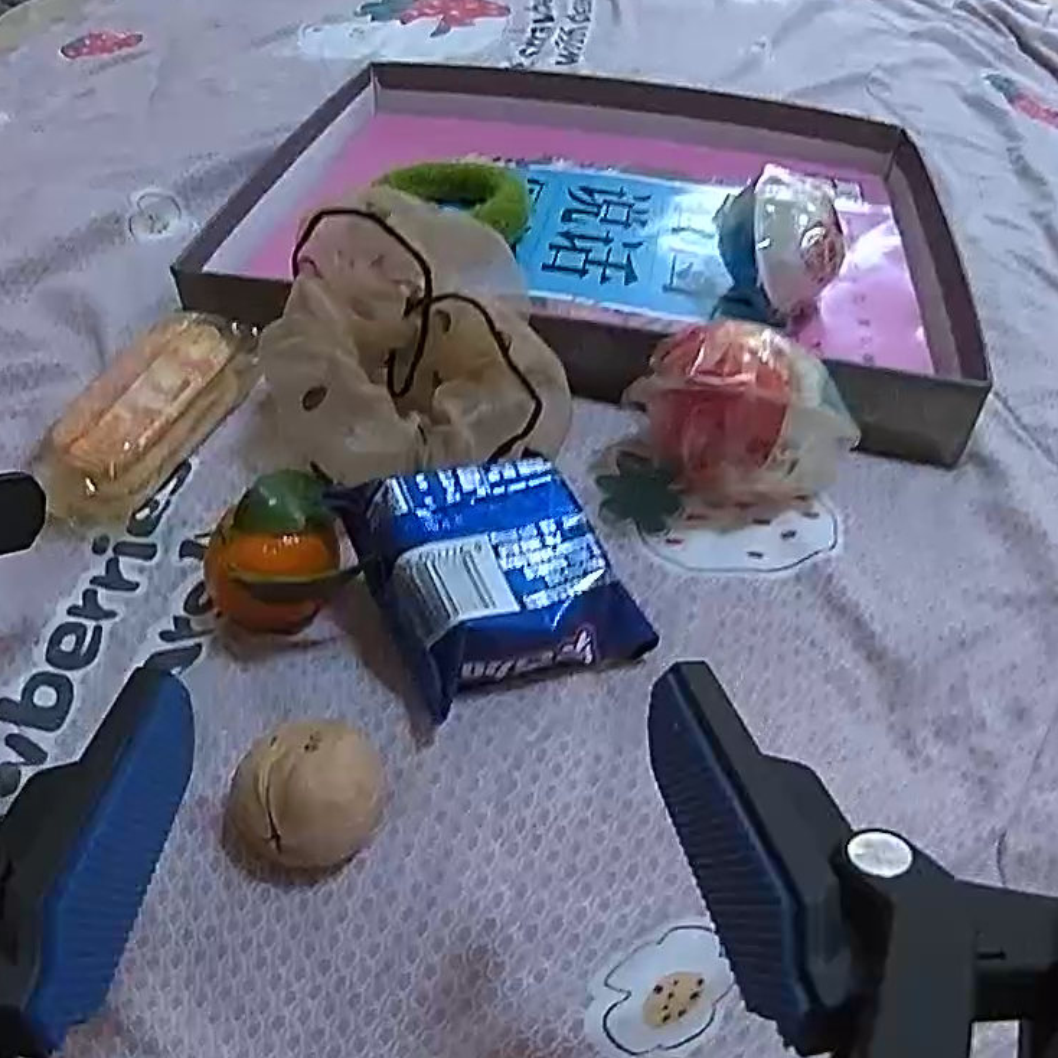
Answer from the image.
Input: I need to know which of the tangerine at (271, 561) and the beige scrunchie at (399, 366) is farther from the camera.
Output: The beige scrunchie is further.
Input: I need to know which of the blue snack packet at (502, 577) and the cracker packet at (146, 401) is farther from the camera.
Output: The cracker packet is further.
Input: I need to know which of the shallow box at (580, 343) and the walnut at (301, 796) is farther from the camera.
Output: The shallow box is further.
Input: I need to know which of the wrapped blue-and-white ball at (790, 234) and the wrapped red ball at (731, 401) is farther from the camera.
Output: The wrapped blue-and-white ball is further.
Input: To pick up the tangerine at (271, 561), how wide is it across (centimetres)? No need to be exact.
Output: Approximately 4 centimetres.
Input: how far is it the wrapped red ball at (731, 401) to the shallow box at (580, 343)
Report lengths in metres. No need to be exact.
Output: Estimated: 0.07 metres.
